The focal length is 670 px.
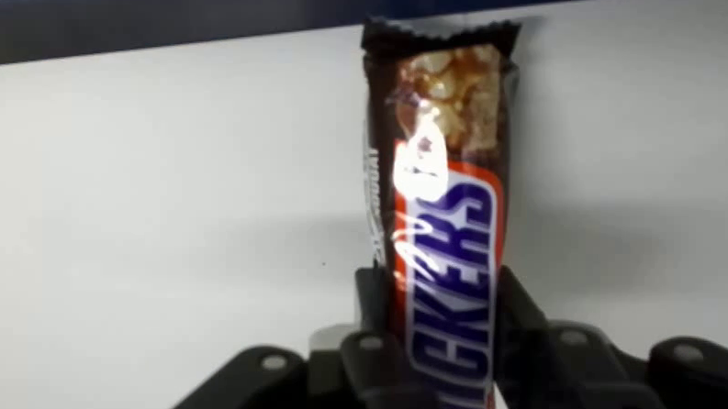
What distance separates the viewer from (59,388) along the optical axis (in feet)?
1.032

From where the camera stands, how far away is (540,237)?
213 mm

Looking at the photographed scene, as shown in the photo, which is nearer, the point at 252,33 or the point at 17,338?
the point at 252,33

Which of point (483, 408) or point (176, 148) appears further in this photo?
point (176, 148)

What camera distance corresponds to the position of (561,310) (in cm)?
24.0

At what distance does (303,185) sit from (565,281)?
0.095 meters

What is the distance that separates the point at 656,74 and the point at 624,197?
0.042 meters

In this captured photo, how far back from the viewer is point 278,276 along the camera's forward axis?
0.236 m

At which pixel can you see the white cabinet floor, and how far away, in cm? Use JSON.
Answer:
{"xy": [40, 210], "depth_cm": 21.8}

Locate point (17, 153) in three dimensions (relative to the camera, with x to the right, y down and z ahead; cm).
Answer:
(-10.6, -1.6, 19.9)

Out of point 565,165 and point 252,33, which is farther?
point 565,165

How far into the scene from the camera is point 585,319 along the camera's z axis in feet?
0.799

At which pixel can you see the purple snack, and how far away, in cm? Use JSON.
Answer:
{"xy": [449, 193], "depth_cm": 14.1}

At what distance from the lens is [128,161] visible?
0.652 feet

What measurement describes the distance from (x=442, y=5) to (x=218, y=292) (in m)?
0.138

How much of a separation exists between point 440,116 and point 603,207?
86 millimetres

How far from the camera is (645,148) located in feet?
0.604

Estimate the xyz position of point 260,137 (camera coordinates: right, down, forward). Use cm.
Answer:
(-2.9, -1.9, 18.9)

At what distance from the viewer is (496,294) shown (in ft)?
0.484
